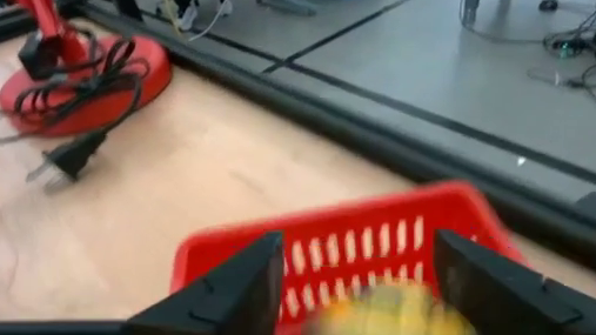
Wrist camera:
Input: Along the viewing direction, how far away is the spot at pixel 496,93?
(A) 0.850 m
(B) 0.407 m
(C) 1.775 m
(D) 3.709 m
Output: C
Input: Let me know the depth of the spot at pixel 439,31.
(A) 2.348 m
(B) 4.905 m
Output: A
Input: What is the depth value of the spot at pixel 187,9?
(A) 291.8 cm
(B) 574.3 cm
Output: A
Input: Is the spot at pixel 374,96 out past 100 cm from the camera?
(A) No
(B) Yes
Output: B
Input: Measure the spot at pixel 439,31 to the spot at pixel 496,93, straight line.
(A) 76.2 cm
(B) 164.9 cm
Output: A
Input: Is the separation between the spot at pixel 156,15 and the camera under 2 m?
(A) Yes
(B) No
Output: B
